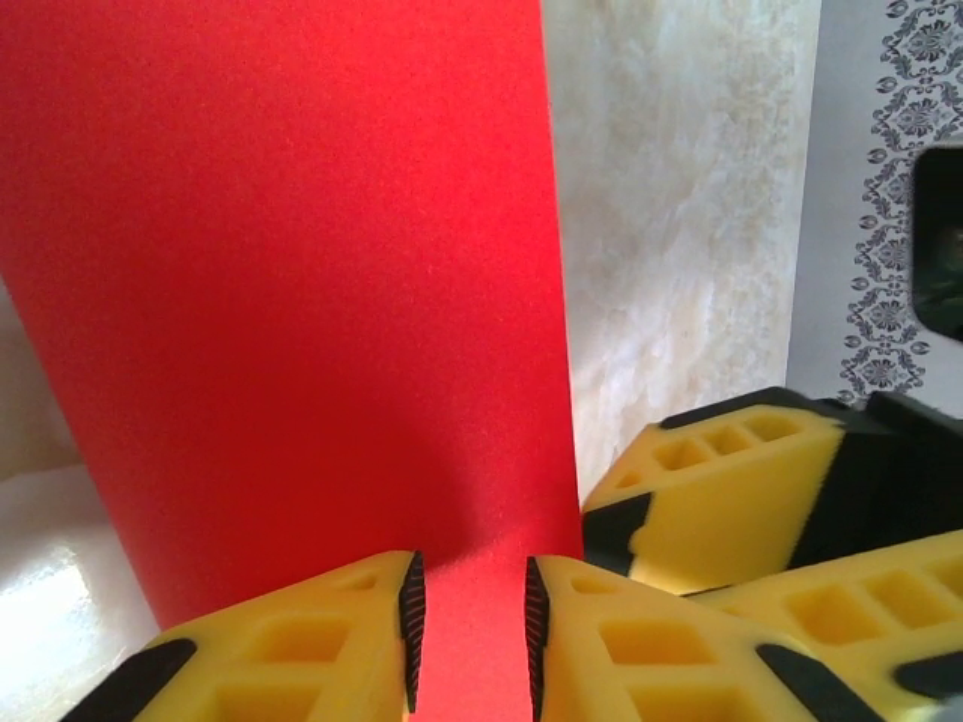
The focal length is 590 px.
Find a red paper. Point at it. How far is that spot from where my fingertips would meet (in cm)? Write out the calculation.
Where the fingertips would meet: pixel (476, 582), depth ≈ 9.4 cm
Red paper: pixel (279, 232), depth ≈ 7.4 cm
Forward = object depth − fingertip depth = 7.4 − 9.4 = -2.0 cm
Right of the fingertips ≈ -2.5 cm
Down from the fingertips ≈ -5.1 cm
Straight-line distance = √(forward² + right² + down²) = √((-2.0)² + (-2.5)² + (-5.1)²) = 6.0 cm
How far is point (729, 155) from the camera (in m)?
0.338
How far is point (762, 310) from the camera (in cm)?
45.1
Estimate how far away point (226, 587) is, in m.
0.086
